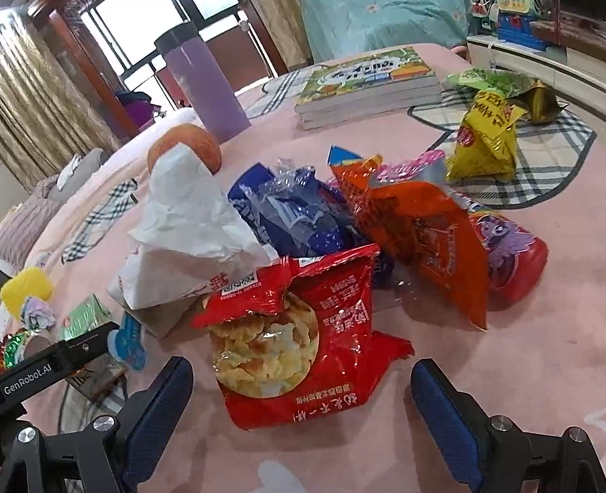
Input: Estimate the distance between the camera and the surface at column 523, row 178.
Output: 162mm.
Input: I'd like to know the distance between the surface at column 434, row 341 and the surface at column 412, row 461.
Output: 53mm.
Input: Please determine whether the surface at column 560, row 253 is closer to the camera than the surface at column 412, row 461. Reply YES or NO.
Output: NO.
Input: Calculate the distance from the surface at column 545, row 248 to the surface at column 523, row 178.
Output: 83mm.
